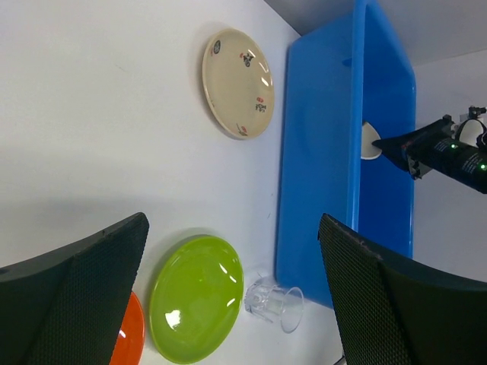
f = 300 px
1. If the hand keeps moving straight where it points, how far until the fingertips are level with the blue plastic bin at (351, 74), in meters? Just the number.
0.312
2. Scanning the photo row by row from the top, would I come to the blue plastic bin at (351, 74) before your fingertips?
Yes.
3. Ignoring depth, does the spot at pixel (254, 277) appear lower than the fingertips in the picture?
Yes.
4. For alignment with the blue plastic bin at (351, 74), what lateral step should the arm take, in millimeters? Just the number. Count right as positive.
157
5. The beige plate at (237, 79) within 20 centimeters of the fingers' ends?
No.
